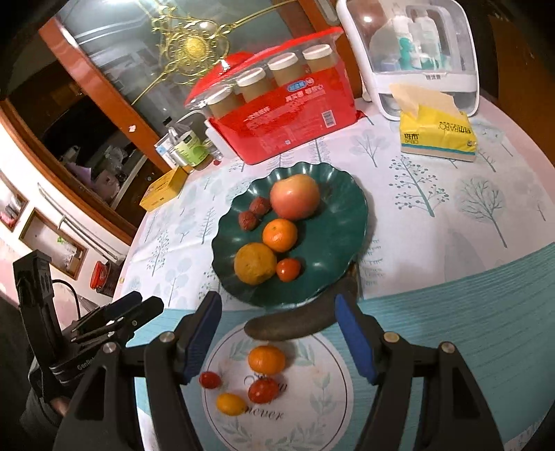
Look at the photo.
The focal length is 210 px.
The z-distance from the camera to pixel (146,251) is 0.503 metres.
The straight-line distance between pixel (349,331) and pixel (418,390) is 0.153 metres.
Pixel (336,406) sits 0.163 metres from the camera.
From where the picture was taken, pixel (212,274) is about 0.340 metres away.
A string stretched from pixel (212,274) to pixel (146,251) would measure 0.302 metres.
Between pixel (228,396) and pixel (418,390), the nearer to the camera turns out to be pixel (418,390).
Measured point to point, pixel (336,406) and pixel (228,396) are 0.124 metres apart.
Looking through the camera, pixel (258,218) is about 0.338 metres away.
